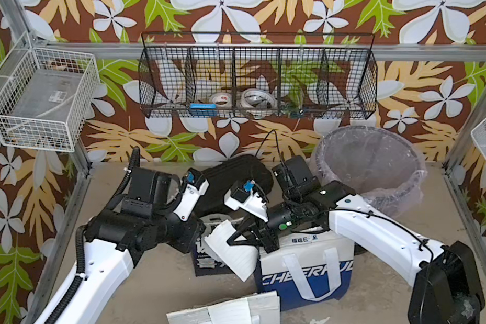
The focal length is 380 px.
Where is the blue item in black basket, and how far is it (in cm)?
(197, 109), 91.5 cm
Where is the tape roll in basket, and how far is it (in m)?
(258, 101), 0.994 m
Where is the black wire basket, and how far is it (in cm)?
(217, 76), 99.5 cm
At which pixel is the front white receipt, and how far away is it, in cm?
(232, 322), 67.8 cm
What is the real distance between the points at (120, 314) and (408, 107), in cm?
96.1
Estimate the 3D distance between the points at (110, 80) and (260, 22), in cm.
43.0
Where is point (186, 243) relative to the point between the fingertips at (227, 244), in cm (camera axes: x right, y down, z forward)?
-7.0, -1.2, -10.4
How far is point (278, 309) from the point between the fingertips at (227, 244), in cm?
18.6
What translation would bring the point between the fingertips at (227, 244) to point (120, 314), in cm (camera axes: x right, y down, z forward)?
-26.5, 18.1, 11.5
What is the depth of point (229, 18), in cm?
90.4
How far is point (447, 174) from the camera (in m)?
1.259
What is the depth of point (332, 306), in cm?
92.3
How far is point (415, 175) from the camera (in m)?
0.837
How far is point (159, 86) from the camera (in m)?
1.030
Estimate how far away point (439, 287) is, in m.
0.505
